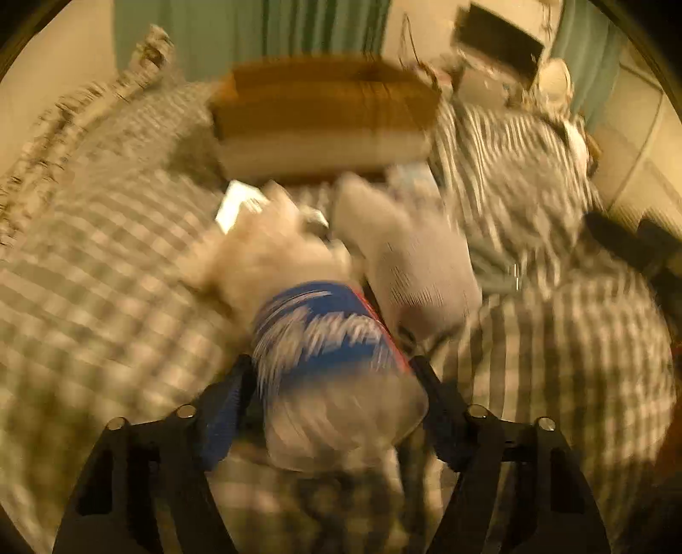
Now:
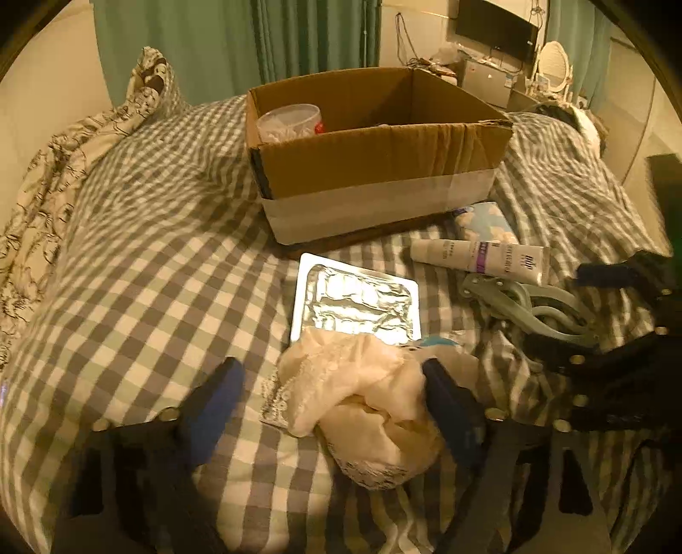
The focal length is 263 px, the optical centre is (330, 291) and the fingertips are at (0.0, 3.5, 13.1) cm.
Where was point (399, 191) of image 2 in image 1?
[327, 140]
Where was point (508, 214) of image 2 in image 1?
[439, 176]
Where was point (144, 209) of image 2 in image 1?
[128, 158]
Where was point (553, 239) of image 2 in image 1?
[486, 203]
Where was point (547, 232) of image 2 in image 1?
[482, 197]
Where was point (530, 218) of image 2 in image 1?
[466, 185]
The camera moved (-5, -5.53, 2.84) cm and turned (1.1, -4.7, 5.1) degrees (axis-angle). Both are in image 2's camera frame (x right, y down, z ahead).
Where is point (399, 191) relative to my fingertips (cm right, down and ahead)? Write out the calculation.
In image 1: (327, 140)
Lens distortion: too large to triangulate
Depth by eye ≈ 18.7 cm
Right of the camera ≈ 5.3 cm
Down from the camera ≈ -7.7 cm
From the fingertips = (right, down, depth) − fingertips = (5.3, -7.7, 18.7) − (0.0, 3.5, 13.1) = (5.3, -11.2, 5.6) cm
Between the fingers? no
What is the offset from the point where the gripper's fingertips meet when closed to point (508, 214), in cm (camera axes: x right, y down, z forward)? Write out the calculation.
In image 1: (439, 176)
Lens distortion: too large to triangulate
Depth by eye ≈ 20.7 cm
Right of the camera ≈ 17.5 cm
Down from the camera ≈ -7.6 cm
From the fingertips = (right, down, depth) − fingertips = (17.5, -7.6, 20.7) − (0.0, 3.5, 13.1) = (17.5, -11.1, 7.6) cm
Between the fingers? no
